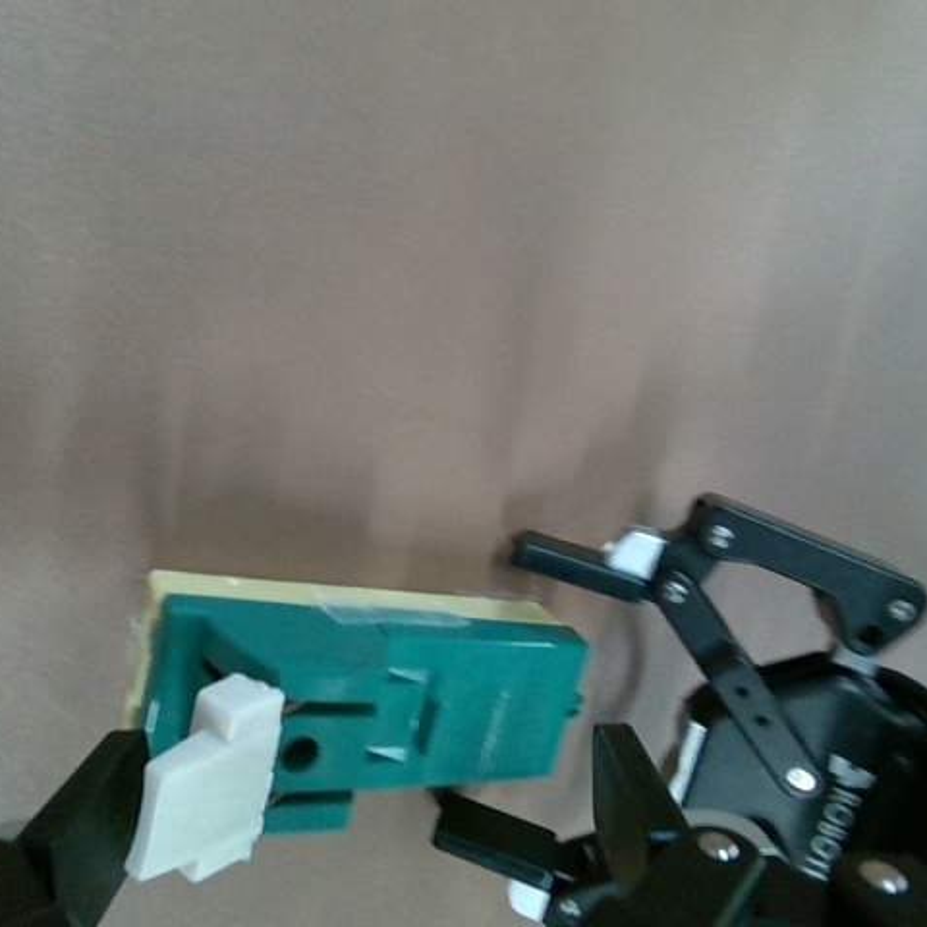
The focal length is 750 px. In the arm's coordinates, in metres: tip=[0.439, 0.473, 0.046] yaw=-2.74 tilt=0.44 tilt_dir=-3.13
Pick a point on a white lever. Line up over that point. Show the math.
White lever: at (211, 777)
Going straight down, the gripper lands at: (366, 725)
Offset right in the picture ≈ -0.036 m
Offset up in the picture ≈ 0.009 m, after correcting for the viewing angle (in raw pixels, the point is below the landing spot)
Picture right, in the arm's axes = (cos(yaw), sin(yaw)) = (cos(-2.74), sin(-2.74)) = (-0.920, -0.391)
Picture up, in the arm's axes = (-sin(yaw), cos(yaw)) = (0.391, -0.920)
Move = offset right × picture right + offset up × picture up = -0.036 × (-0.920, -0.391) + 0.009 × (0.391, -0.920) = (0.037, 0.006) m
Goal = tip + move = (0.439, 0.473) + (0.037, 0.006) = (0.476, 0.479) m
Length of the move = √(0.037² + 0.006²) = 0.037 m
Lined up before the move (within 0.02 m)? 0.037 ≥ 0.02, so no
